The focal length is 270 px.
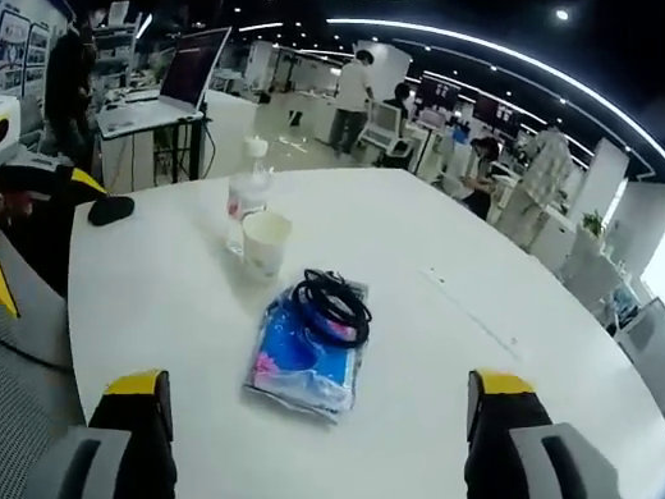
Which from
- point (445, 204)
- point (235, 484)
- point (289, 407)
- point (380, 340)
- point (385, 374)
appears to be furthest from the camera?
point (445, 204)

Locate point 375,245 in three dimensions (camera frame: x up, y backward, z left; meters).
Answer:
(0.009, -0.549, -0.087)

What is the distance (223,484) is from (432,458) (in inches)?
7.70

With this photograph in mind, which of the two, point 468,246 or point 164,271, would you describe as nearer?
point 164,271

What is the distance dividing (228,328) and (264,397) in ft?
0.325

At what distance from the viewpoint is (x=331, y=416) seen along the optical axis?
23.6cm

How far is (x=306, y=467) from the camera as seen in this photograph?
186 millimetres

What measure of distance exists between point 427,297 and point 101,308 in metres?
0.487

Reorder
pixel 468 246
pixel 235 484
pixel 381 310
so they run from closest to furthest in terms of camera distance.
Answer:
pixel 235 484
pixel 381 310
pixel 468 246

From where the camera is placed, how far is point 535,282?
0.396 meters

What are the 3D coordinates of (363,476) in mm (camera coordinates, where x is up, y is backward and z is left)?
(-199, -176, -31)

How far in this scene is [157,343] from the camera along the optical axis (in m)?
0.267

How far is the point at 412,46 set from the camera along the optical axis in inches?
144.41

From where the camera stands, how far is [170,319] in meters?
0.297

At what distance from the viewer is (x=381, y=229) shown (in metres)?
0.606

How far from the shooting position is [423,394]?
249 millimetres

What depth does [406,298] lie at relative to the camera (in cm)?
39.6

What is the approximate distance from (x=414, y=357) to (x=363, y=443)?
0.409 feet

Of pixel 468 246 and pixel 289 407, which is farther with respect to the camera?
pixel 468 246

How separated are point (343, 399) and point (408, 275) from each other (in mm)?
258

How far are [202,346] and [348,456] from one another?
0.674 ft

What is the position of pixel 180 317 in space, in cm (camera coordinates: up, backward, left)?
(-8.7, -30.2, 19.4)

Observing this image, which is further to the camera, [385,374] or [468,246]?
[468,246]
